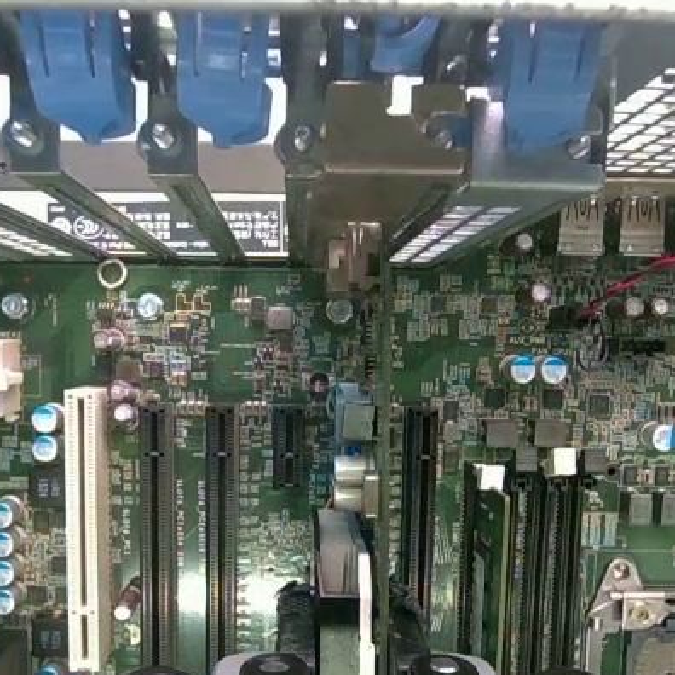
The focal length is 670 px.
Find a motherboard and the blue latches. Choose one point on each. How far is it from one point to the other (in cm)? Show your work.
Motherboard: at (224, 324), depth ≈ 20.7 cm
Blue latches: at (224, 51), depth ≈ 8.2 cm
Difference across the image ≈ 2.5 cm
Depth difference = 20.7 - 8.2 = 12.5 cm
Distance = √(difference across the image² + depth difference²) = √(2.5² + 12.5²) = 12.7 cm
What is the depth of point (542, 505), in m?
0.21
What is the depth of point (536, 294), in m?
0.20
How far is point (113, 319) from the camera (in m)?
0.21
